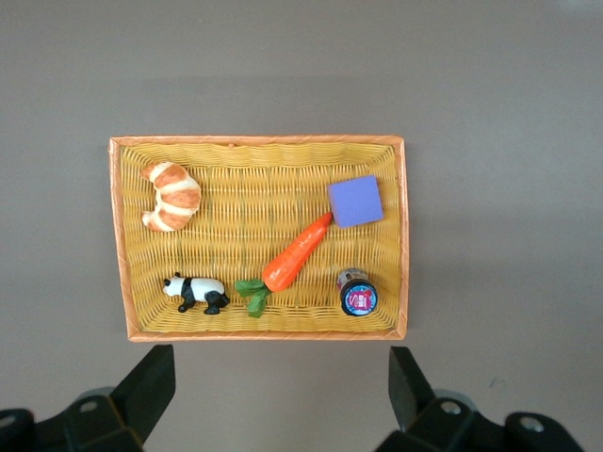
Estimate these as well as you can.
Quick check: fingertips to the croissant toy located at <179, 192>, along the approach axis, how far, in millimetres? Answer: 342
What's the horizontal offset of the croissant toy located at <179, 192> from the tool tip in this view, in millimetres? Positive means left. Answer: 161
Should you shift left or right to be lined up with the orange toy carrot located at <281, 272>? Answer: left
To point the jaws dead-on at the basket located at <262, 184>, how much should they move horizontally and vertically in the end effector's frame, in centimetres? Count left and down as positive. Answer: [5.3, -9.7]
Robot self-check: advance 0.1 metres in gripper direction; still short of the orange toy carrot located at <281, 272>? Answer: yep
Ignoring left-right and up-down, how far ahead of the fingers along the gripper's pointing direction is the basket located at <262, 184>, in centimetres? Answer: 39.0
